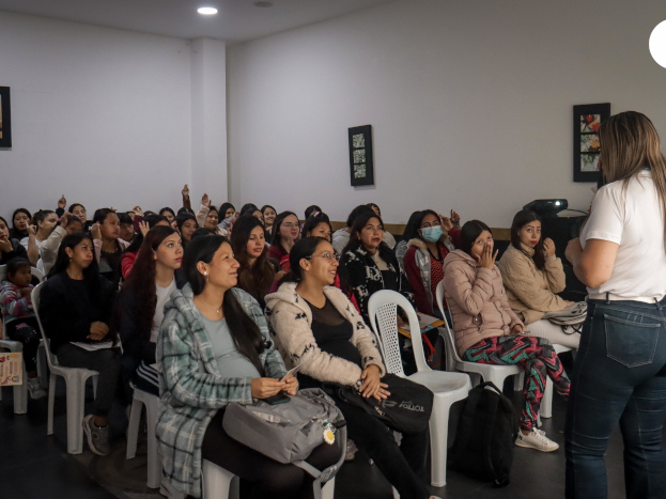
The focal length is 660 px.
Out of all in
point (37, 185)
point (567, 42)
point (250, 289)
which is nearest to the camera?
point (250, 289)

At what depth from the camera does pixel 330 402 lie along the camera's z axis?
8.13ft

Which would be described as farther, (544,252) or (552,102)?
(552,102)

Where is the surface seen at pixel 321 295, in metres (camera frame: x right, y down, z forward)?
(-0.05, 0.21, 2.98)

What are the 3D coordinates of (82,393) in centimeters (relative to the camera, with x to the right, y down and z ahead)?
(-128, 74, 339)

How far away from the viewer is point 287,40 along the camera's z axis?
837cm

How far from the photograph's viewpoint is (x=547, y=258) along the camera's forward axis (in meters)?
4.20

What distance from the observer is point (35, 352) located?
13.9 ft

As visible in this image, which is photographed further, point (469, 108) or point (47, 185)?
point (47, 185)

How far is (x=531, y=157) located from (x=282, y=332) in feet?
13.0

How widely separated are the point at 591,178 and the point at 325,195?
11.3ft

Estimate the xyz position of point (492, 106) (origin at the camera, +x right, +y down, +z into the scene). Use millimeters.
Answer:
(1524, -1370, 6249)

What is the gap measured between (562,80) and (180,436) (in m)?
4.78

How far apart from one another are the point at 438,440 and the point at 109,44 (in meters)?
7.19

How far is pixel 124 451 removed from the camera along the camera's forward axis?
3398 mm

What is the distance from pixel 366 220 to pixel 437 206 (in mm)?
2837

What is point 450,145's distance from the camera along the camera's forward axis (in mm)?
6639

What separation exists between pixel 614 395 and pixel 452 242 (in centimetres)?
340

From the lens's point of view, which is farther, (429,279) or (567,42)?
(567,42)

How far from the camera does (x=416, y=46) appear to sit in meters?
6.87

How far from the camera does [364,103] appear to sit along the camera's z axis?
7.51 m

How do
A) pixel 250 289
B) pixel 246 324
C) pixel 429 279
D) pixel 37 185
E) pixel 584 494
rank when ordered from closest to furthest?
pixel 584 494 → pixel 246 324 → pixel 250 289 → pixel 429 279 → pixel 37 185

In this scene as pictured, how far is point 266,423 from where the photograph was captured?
2.13m
